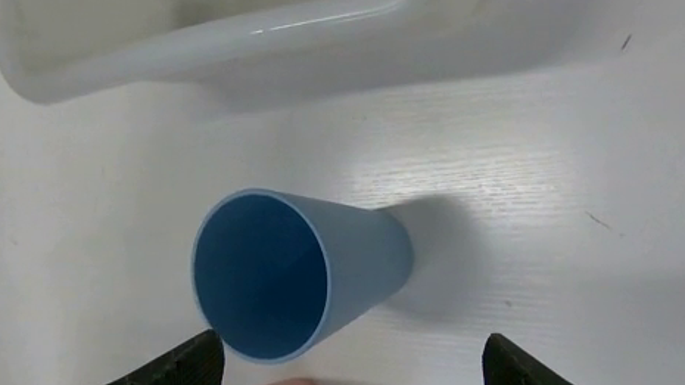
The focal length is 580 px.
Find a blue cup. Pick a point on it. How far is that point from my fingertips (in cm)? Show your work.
Where the fingertips would meet: at (350, 344), depth ≈ 14.9 cm
Blue cup: at (290, 267), depth ≈ 34.8 cm
Forward = object depth − fingertip depth = 34.8 − 14.9 = 19.9 cm
Right of the fingertips ≈ -4.4 cm
Down from the fingertips ≈ -2.0 cm
Distance = √(forward² + right² + down²) = √(19.9² + (-4.4)² + (-2.0)²) = 20.5 cm
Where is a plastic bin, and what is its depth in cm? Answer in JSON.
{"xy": [100, 2], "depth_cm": 40.1}
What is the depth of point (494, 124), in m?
0.350
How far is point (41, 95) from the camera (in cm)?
34.4
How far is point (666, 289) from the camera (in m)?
0.317
